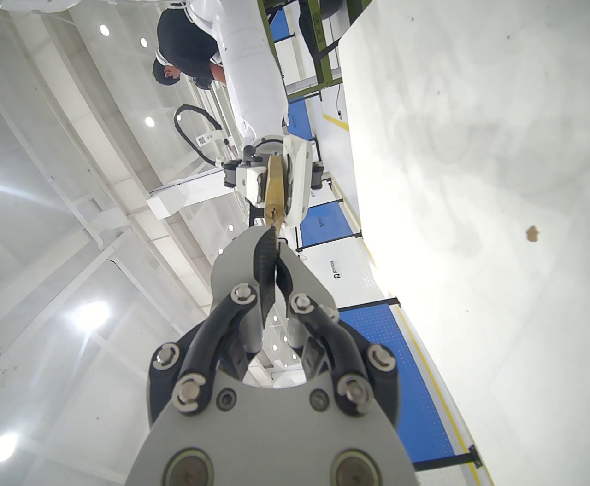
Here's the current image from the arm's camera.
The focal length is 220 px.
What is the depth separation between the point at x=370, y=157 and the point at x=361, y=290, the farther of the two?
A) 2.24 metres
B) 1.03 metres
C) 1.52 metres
A

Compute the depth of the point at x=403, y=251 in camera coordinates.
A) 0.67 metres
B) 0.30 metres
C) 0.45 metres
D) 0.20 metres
C

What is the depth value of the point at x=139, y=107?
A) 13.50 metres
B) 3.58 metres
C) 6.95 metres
B

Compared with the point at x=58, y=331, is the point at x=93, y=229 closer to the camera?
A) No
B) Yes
A

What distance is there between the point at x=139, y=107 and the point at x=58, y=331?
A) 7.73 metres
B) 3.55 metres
B

